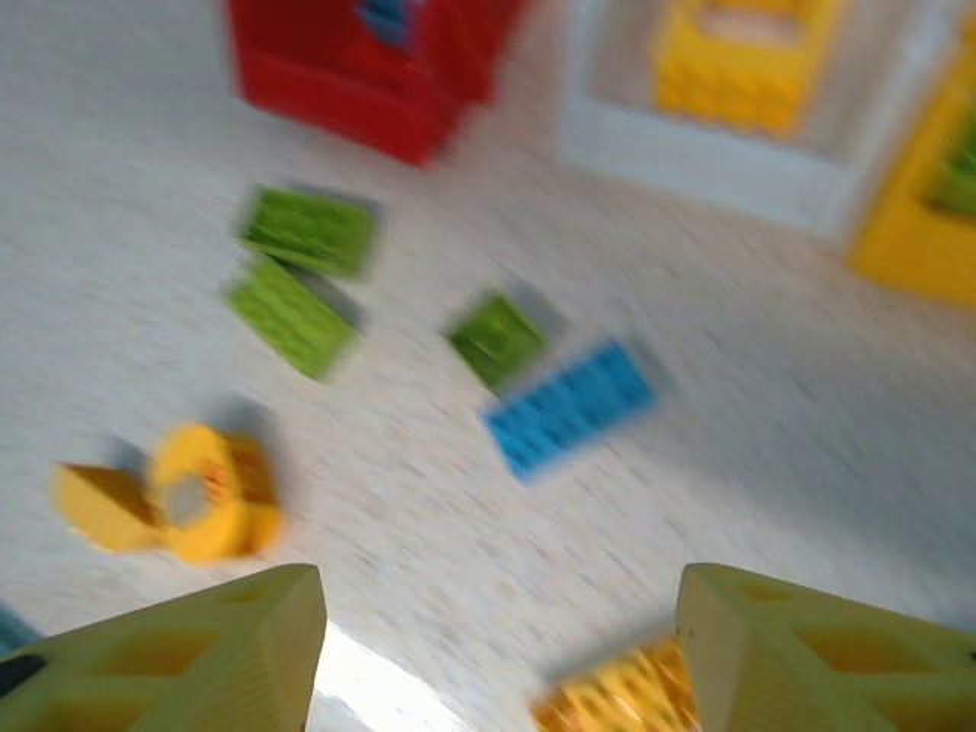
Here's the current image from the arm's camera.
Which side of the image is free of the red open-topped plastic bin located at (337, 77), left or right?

right

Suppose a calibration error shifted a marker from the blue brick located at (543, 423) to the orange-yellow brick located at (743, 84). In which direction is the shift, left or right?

right

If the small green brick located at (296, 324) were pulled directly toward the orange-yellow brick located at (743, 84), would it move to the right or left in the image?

right

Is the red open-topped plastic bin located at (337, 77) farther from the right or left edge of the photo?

right

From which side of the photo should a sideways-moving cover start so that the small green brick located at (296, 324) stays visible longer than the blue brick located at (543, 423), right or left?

right

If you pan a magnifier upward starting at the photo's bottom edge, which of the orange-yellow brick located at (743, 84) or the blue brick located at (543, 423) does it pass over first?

the blue brick

